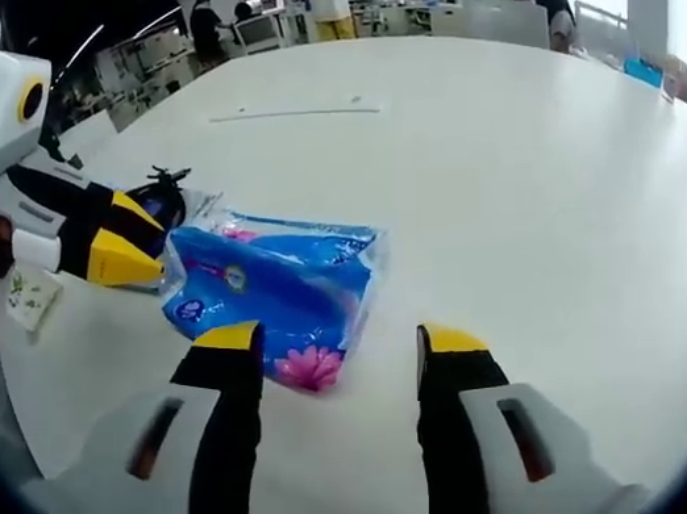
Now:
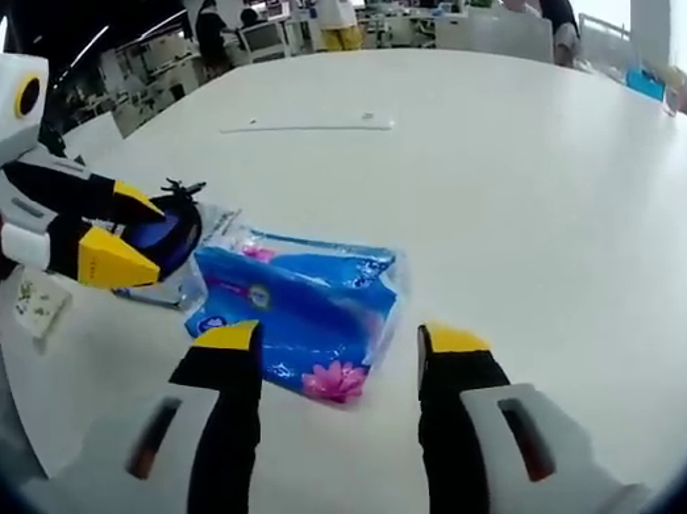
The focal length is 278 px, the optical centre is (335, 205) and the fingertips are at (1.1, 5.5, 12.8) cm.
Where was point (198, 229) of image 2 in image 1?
[181, 214]
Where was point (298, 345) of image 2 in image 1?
[273, 328]
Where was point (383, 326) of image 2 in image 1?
[359, 306]
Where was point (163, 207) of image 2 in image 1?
[150, 196]
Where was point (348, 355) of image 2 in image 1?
[324, 339]
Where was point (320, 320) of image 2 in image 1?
[296, 301]
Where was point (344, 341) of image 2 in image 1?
[320, 323]
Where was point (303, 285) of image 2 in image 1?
[277, 264]
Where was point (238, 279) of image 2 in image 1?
[215, 260]
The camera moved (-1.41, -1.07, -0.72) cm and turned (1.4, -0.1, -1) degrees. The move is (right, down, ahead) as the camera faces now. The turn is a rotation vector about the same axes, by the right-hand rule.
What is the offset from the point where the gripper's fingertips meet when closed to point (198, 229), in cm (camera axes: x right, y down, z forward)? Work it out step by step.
Match in image 1: (181, 214)
Lens distortion: too large to triangulate
Depth by eye ≈ 24.3 cm
Right of the camera ≈ -13.2 cm
Down from the camera ≈ 2.3 cm
From the fingertips = (right, down, depth) - fingertips = (-13.2, 2.3, 24.3) - (1.1, 5.5, 12.8) = (-14.3, -3.2, 11.5) cm
Would the fingertips close on that exact spot? no
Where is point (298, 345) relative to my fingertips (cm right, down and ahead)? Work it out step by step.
Match in image 1: (273, 328)
Lens distortion: too large to triangulate
Depth by eye ≈ 15.0 cm
Right of the camera ≈ -2.2 cm
Down from the camera ≈ 8.3 cm
From the fingertips = (right, down, depth) - fingertips = (-2.2, 8.3, 15.0) - (1.1, 5.5, 12.8) = (-3.3, 2.8, 2.2) cm
Would the fingertips close on that exact spot? no
